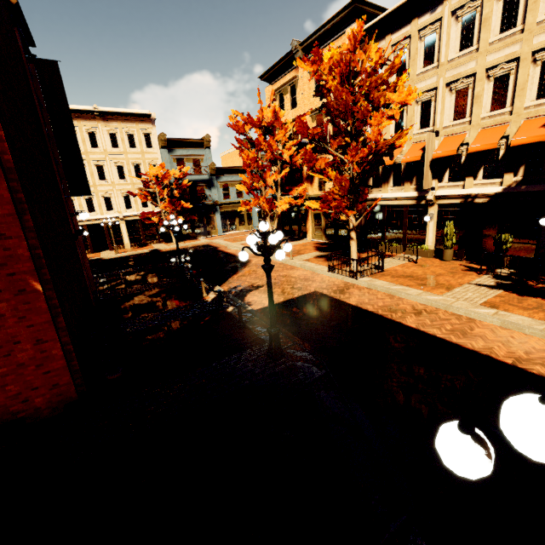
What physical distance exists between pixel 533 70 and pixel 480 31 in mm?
3151

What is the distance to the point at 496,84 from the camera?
12.3 meters

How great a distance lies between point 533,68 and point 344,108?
7.97m

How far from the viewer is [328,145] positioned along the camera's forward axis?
44.2 feet

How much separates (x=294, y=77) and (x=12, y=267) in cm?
2413

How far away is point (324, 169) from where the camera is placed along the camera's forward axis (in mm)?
12969

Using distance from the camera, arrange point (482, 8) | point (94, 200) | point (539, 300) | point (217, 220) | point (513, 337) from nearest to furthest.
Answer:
point (513, 337) < point (539, 300) < point (482, 8) < point (94, 200) < point (217, 220)

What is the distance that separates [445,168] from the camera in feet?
48.6

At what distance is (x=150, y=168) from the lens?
27.3 m

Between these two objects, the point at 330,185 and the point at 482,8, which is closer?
the point at 482,8

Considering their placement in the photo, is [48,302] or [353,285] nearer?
[48,302]

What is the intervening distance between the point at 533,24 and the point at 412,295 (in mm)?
11868

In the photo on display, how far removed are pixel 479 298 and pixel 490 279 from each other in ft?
8.41

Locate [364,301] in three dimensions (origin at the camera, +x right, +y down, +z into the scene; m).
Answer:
(3.74, 1.15, 11.03)

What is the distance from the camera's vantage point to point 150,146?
29125mm

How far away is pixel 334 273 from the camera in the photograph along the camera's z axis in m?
14.4

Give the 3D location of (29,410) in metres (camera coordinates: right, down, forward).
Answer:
(-5.45, 3.10, 6.11)

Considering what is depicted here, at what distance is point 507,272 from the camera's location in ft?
40.9

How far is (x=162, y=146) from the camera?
28875 millimetres

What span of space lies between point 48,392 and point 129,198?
27101mm

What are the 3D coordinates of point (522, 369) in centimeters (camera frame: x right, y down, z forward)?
(590, 228, 643)

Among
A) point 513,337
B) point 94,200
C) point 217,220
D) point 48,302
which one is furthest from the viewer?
point 217,220

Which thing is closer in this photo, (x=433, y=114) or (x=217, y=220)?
(x=433, y=114)
